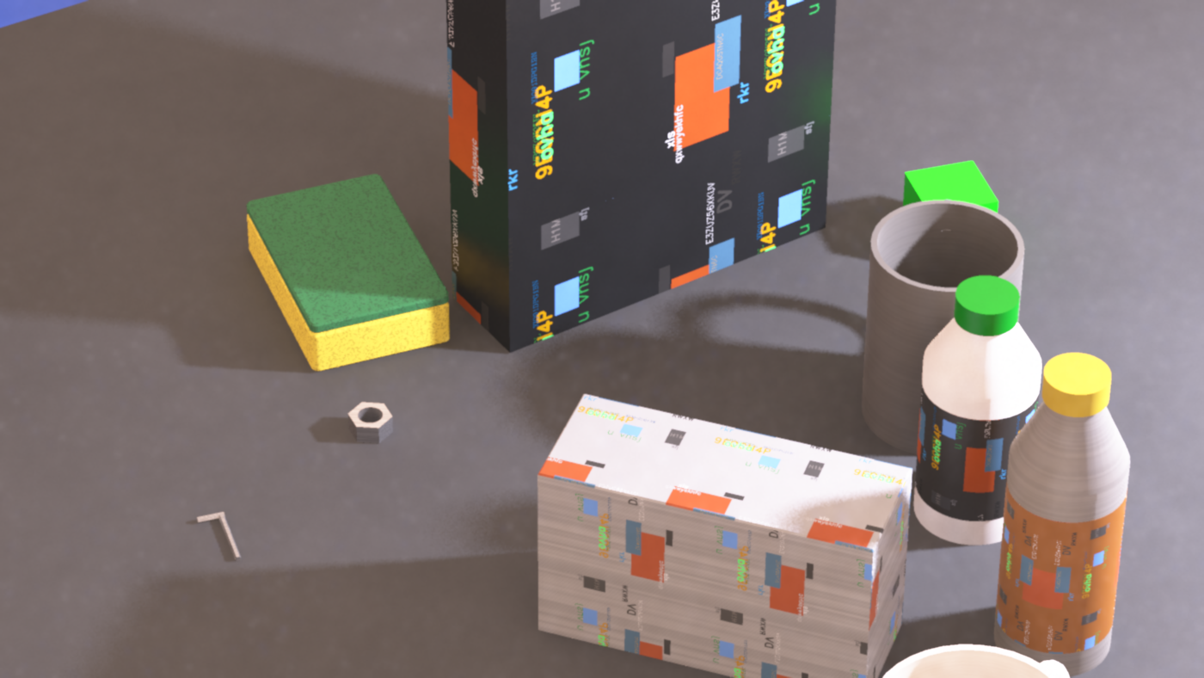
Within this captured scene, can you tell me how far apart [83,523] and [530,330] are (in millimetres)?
256

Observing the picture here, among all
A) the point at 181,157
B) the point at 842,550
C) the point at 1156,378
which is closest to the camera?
the point at 842,550

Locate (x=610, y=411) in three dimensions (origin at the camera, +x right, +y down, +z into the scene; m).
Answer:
(0.004, 0.034, 1.942)

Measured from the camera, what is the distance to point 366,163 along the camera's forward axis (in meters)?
2.261

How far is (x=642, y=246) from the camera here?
2144mm

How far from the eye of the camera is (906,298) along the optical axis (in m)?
2.016

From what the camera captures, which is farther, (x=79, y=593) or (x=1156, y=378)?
(x=1156, y=378)

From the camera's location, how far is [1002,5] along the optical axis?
2385 mm

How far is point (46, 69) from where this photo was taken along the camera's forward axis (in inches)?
91.74

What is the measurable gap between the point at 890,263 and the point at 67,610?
439 mm

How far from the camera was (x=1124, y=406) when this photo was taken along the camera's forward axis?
6.890ft

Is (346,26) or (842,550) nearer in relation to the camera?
(842,550)

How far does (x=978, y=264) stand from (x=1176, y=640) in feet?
0.746

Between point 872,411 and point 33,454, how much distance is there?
0.416m

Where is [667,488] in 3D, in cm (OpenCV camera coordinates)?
(3.0, 6.8, 189.9)

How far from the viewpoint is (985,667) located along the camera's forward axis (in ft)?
5.884

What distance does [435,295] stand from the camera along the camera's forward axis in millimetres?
2118
